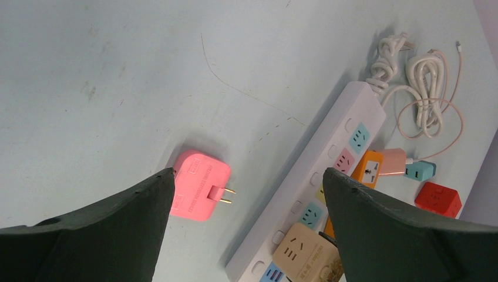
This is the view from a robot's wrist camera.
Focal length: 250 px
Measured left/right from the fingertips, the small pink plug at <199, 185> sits 4.8 cm left.
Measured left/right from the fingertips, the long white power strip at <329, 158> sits 10.1 cm right.
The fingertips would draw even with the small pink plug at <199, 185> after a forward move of 4.5 cm.
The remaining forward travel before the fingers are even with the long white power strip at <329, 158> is 10.7 cm.
